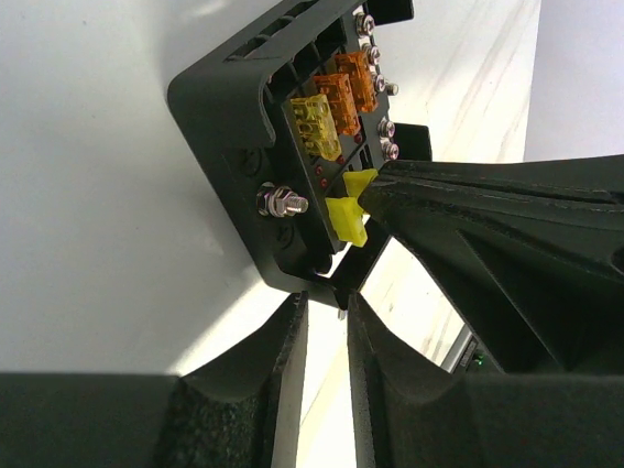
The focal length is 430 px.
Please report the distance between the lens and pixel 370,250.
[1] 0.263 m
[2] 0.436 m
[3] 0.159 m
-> 3
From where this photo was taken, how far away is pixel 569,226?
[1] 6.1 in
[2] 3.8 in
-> 2
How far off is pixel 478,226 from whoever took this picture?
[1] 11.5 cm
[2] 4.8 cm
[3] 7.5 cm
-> 1
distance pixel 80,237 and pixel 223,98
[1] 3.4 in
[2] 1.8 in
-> 2
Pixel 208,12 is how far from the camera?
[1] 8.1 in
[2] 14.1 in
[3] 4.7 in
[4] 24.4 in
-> 3
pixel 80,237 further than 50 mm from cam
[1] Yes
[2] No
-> 1
